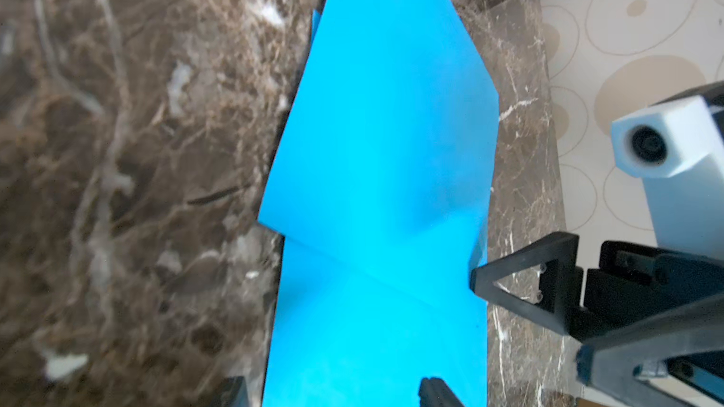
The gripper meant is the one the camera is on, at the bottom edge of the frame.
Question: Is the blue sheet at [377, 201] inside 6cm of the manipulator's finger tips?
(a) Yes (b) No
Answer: b

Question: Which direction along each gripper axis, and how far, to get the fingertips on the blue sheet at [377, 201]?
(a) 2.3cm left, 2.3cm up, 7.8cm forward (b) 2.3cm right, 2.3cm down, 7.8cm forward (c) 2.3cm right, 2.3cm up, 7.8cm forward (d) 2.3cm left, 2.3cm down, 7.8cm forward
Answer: c

